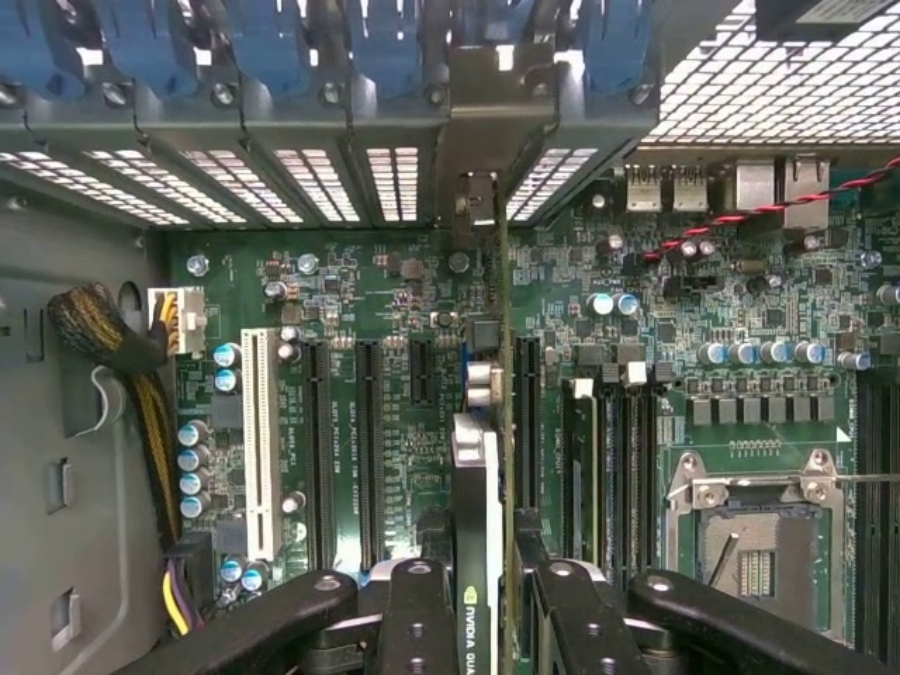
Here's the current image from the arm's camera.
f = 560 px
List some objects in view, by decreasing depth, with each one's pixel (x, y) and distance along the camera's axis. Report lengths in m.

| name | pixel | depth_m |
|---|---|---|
| green motherboard | [667, 409] | 0.224 |
| red black twisted wire | [722, 220] | 0.185 |
| black yellow cable bundle | [182, 611] | 0.180 |
| black yellow cable bundle | [87, 319] | 0.145 |

